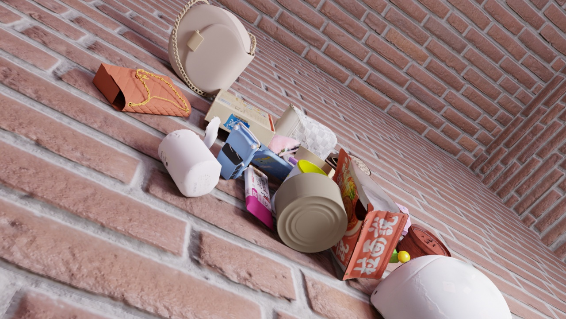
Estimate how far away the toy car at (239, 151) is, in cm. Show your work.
Edge pixels: (250, 130), (221, 176)
Physical size ≈ 9.9 cm
Apparent size = sqrt((250 - 221)^2 + (176 - 130)^2) = 54 px
Focal length ≈ 410 px
Depth = focal length * physical size / apparent size = 410 * 9.9 / 54 = 75.2 cm
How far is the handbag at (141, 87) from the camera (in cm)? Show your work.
Edge pixels: (95, 85), (187, 98)
Physical size ≈ 19.0 cm
Apparent size = sqrt((187 - 95)^2 + (98 - 85)^2) = 93 px
Depth = focal length * physical size / apparent size = 410 * 19.0 / 93 = 83.8 cm
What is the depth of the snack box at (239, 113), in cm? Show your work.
Edge pixels: (212, 103), (274, 136)
Physical size ≈ 16.9 cm
Apparent size = sqrt((274 - 212)^2 + (136 - 103)^2) = 70 px
Depth = focal length * physical size / apparent size = 410 * 16.9 / 70 = 99.0 cm
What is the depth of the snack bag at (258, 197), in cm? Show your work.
Edge pixels: (250, 164), (273, 229)
Physical size ≈ 13.4 cm
Apparent size = sqrt((273 - 250)^2 + (229 - 164)^2) = 69 px
Depth = focal length * physical size / apparent size = 410 * 13.4 / 69 = 79.6 cm
